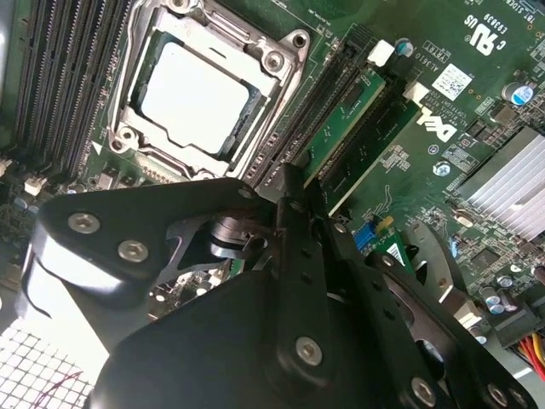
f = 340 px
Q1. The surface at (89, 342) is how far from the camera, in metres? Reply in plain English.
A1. Measured from the camera, the surface at (89, 342) is 0.068 m away.

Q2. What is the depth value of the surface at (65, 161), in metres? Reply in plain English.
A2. From where the picture was taken, the surface at (65, 161) is about 0.189 m away.

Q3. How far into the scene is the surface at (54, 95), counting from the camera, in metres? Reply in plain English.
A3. The depth of the surface at (54, 95) is 0.170 m.

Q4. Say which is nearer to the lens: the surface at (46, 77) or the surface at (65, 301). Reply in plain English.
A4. Of the two, the surface at (46, 77) and the surface at (65, 301), the one nearest the camera is the surface at (65, 301).

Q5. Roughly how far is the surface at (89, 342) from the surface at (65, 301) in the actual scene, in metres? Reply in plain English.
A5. Measured point to point, the surface at (89, 342) and the surface at (65, 301) are 0.010 m apart.

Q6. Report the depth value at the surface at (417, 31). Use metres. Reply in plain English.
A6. The surface at (417, 31) is at a depth of 0.140 m.

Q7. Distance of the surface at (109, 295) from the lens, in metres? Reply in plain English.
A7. By my estimate, the surface at (109, 295) is 0.070 m from the camera.

